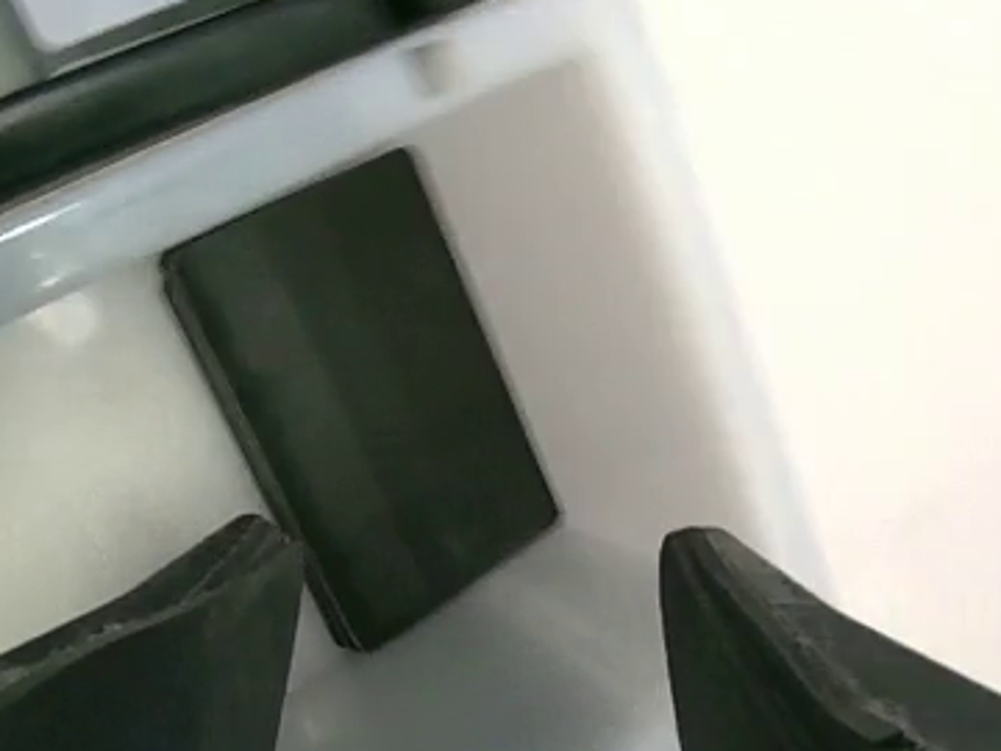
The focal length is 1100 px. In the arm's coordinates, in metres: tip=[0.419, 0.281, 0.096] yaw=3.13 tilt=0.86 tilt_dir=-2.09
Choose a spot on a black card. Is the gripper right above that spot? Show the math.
Black card: at (360, 396)
Where the gripper would land: (302, 455)
Error right in the image ≈ 0.012 m
Error up in the image ≈ 0.010 m
Image right, in the arm's axes = (cos(yaw), sin(yaw)) = (cos(3.13), sin(3.13)) = (-1.000, 0.012)
Image up, in the arm's axes = (-sin(yaw), cos(yaw)) = (-0.012, -1.000)
Move = error right × image right + error up × image up = 0.012 × (-1.000, 0.012) + 0.010 × (-0.012, -1.000) = (-0.012, -0.010) m
Target = tip + move = (0.419, 0.281) + (-0.012, -0.010) = (0.407, 0.271) m
Distance to move = √((-0.012)² + (-0.010)²) = 0.016 m
Lined up (within 0.02 m)? 0.016 < 0.02, so yes
